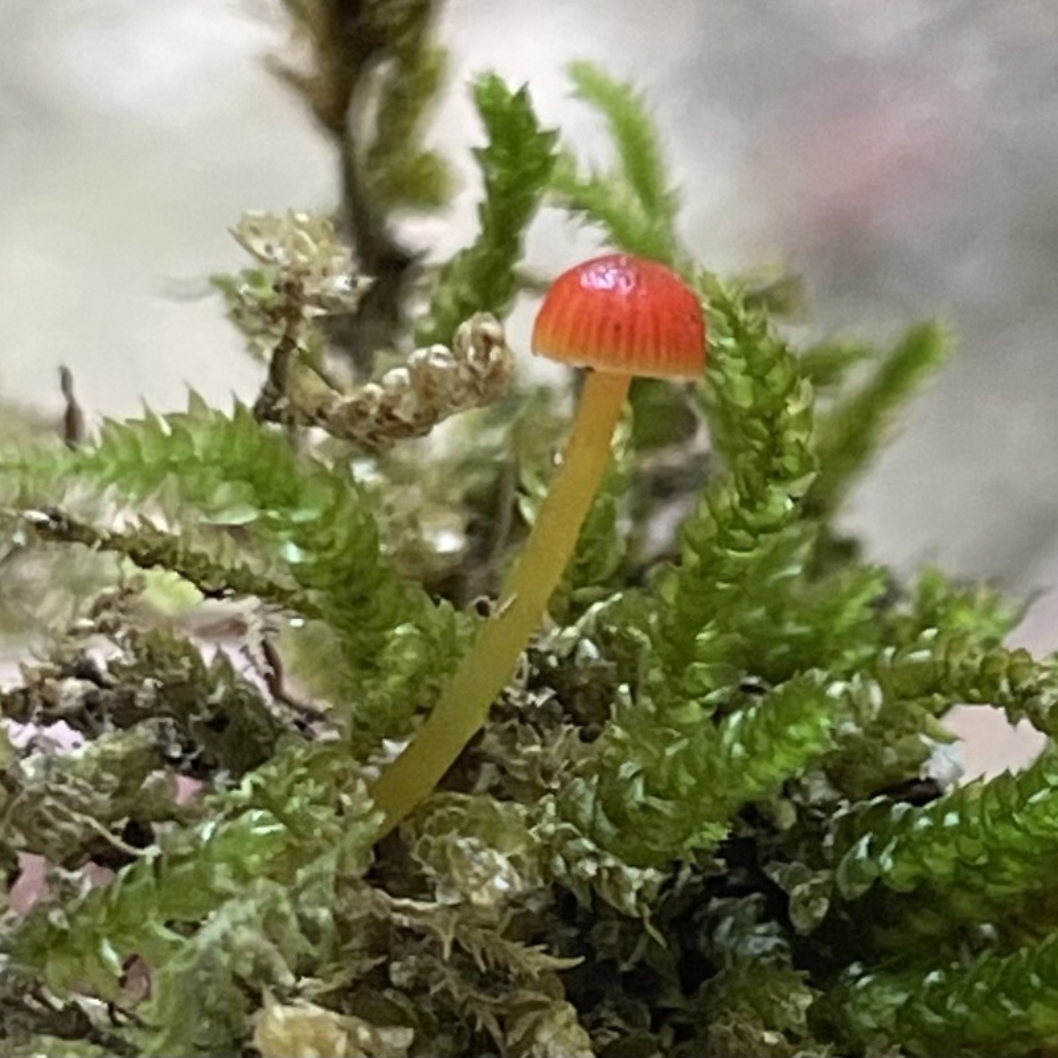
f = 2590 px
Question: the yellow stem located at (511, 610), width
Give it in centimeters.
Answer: Roughly 0.1 cm.

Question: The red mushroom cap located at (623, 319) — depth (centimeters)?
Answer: Roughly 5.7 cm.

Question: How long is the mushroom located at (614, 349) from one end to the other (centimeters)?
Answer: Roughly 1.5 cm.

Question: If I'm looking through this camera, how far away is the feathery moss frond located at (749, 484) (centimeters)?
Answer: Roughly 6.0 cm.

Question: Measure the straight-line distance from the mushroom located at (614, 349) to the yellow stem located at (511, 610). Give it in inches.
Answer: Roughly 0.3 in.

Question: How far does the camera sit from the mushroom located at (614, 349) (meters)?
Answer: Roughly 0.057 m.

